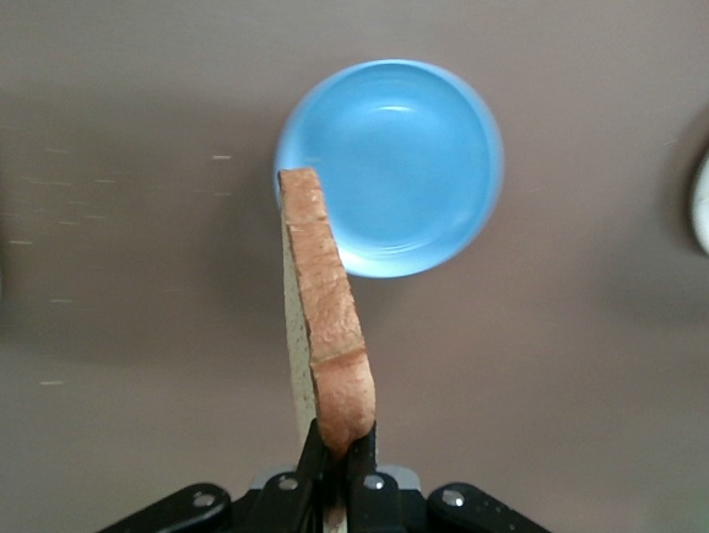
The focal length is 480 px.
### Identify whichever of pixel 698,247 and pixel 279,49 lies farther from the camera.
Pixel 698,247.

### Measure pixel 556,12 to pixel 194,340, straight line. Give it in cm. Round it. Say it as you would aloud.
Forty-seven centimetres.

### I want to know how far pixel 556,12 is from the camera. Give it in cm. Round it. Say it as you would aloud.
Forty-one centimetres.

### Relative to pixel 323,501, how far back does pixel 194,340 sit (cm)? Round it. Say it as you would aloud.
Thirty-seven centimetres.

### What's the distance from my viewpoint to pixel 497,43 (cm)? Round it. Say it as you would aloud.
Forty-one centimetres.

### distance from camera to pixel 308,175 (cm)? Round it. Say it as you would aloud.
Twenty centimetres.

### Say how far pixel 323,501 is from pixel 279,49. Give it in cm. Round it. Say it as you would aloud.
Thirty-seven centimetres.

